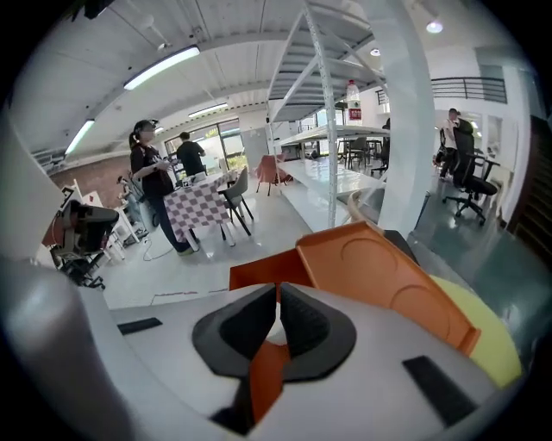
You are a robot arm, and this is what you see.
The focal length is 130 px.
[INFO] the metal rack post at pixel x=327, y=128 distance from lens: 0.6 m.
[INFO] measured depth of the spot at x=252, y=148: 5.1 m.
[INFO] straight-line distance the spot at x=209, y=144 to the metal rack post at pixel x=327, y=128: 6.0 m.
